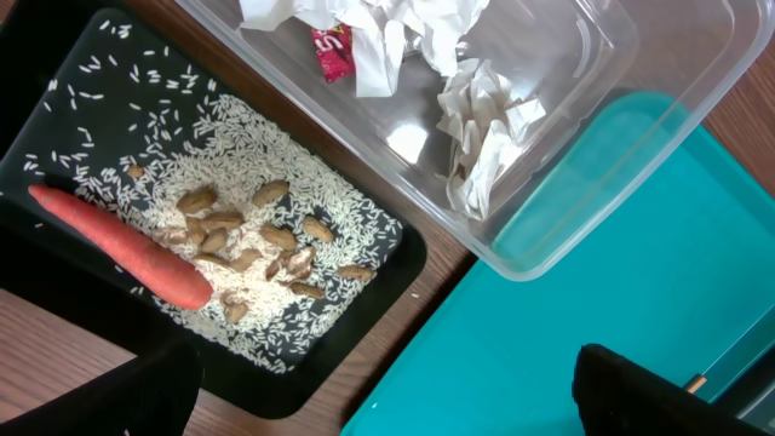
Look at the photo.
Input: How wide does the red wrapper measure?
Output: Just about 2.0 cm.
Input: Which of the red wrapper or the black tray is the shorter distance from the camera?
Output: It's the red wrapper.
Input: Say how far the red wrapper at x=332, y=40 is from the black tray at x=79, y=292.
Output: Around 24.4 cm.
